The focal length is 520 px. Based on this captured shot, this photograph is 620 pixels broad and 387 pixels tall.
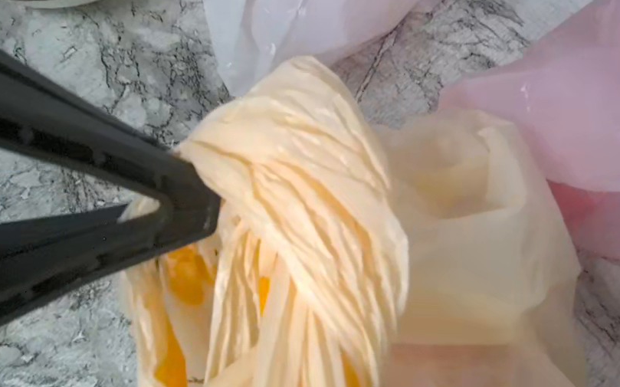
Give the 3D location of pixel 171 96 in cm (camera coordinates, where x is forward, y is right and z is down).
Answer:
(40.4, -10.7, -6.9)

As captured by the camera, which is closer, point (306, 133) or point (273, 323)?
point (273, 323)

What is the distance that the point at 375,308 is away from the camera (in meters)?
0.101

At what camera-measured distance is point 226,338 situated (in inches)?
5.04

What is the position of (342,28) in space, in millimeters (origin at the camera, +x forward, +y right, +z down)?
(332, 21, -96)

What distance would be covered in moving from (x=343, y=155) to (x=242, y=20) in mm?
235

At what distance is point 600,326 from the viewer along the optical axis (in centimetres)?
30.6

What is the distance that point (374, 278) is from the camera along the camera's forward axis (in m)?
0.104

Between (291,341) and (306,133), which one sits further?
(306,133)

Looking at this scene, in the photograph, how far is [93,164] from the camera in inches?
5.04

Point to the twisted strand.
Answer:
(303, 336)

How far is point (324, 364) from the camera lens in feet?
0.316

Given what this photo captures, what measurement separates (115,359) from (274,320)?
0.794ft

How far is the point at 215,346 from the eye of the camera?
0.130 meters

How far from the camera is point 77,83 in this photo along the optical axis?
0.413m

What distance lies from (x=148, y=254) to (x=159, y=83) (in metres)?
0.292

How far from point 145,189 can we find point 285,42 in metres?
0.208
